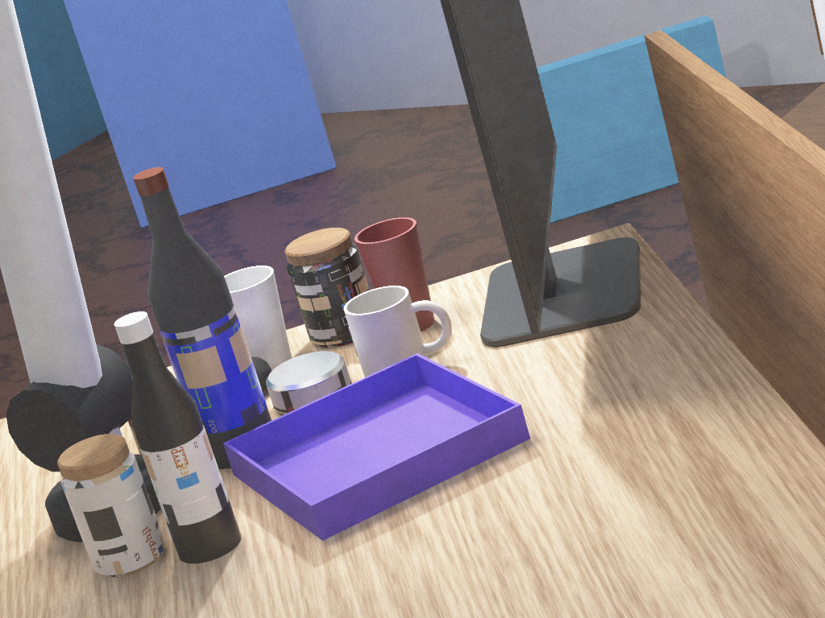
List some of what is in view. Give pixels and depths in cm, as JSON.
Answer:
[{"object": "bottle", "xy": [199, 323], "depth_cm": 195.0}]

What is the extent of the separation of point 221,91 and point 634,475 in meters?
3.629

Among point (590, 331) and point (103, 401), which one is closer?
point (103, 401)

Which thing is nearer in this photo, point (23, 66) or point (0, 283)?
point (23, 66)

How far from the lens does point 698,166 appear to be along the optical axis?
7.268 feet

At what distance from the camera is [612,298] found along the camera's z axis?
2.115 meters

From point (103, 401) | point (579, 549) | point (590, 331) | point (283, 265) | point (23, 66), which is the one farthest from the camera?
point (283, 265)

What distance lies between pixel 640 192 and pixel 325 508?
281.5 cm

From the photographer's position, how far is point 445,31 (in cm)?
552.3

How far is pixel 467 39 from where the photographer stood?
184.7cm

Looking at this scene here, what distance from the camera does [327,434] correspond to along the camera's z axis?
2.011m

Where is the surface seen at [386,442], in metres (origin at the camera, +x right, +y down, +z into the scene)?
(-0.025, 0.128, 1.955)

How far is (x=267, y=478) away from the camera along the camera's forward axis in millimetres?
1885

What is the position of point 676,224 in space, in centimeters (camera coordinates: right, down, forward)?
(55.7, -17.9, 430.0)

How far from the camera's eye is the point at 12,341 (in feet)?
15.663

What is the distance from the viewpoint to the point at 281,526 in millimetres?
1854

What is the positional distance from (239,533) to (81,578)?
153 mm

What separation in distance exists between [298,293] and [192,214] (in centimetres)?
315.5
